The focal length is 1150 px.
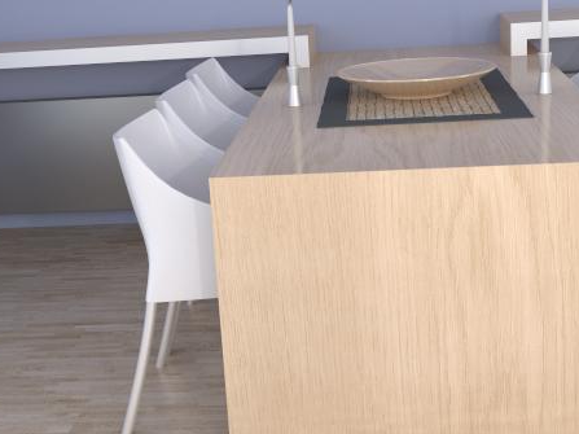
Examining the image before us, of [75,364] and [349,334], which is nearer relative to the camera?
[349,334]

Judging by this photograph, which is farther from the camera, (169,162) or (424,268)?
(169,162)

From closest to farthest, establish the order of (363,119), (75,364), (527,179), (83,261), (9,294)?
1. (527,179)
2. (363,119)
3. (75,364)
4. (9,294)
5. (83,261)

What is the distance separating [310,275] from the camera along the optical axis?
8.90 ft

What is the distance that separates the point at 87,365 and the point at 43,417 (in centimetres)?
38

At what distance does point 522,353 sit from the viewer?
2.72 meters

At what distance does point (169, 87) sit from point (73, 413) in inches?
84.4

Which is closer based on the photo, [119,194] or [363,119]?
[363,119]

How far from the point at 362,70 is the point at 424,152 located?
1031 millimetres

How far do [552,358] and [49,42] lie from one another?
9.52ft

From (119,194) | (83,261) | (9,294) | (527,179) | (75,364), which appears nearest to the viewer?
(527,179)

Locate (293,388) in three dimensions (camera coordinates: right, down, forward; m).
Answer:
(0.01, 0.42, 2.79)

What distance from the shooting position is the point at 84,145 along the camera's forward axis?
5.02 meters

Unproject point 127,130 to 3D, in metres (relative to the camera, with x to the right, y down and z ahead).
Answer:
(-0.44, -0.24, 3.11)

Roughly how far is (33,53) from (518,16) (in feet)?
6.34

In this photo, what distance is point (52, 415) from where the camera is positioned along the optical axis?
125 inches

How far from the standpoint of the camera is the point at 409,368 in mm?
2754

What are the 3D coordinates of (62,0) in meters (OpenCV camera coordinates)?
(-0.98, -0.93, 4.94)

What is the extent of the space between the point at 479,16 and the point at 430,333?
2.41 meters

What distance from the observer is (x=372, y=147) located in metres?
2.90

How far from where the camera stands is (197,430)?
302 centimetres

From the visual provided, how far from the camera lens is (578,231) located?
264 centimetres

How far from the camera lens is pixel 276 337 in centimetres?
276
